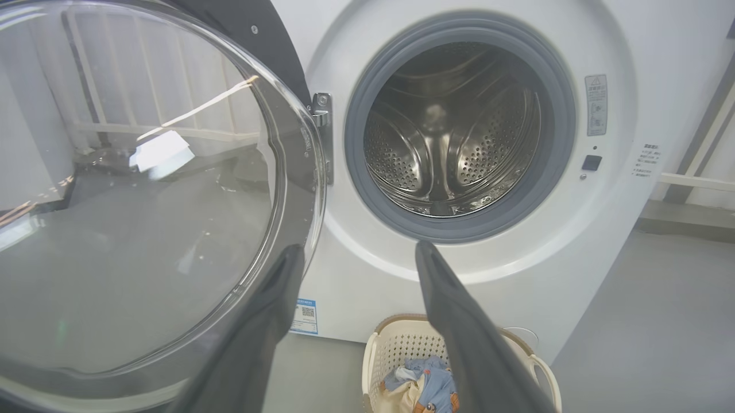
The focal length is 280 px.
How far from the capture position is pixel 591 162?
0.41m

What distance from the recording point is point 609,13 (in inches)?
12.37

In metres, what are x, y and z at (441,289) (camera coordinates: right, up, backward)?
(0.021, -0.020, -0.082)

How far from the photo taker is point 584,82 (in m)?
0.37

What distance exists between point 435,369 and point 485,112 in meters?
0.62

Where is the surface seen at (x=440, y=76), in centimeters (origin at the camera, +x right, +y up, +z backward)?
(18.0, 36.4, -69.2)

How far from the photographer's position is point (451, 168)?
801 mm

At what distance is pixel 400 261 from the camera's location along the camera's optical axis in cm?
54.0

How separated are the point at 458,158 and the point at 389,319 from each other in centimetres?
48.6

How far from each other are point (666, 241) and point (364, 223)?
57.92 inches

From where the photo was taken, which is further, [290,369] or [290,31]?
[290,369]

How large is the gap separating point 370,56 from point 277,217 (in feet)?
0.84

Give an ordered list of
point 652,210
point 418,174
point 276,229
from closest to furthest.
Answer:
point 276,229 → point 418,174 → point 652,210

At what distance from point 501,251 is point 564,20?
34.9cm

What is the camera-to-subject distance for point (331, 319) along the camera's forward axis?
0.62m

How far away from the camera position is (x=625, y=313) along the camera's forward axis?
79.9 centimetres

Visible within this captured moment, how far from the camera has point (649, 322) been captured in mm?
769

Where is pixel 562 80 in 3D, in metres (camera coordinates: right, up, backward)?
(0.263, 0.193, -0.369)

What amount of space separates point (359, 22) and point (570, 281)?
1.779ft

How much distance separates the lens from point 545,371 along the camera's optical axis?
46.2 cm

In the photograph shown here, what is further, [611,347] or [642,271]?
[642,271]

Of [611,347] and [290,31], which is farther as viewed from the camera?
[611,347]

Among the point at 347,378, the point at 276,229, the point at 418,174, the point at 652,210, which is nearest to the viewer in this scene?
the point at 276,229
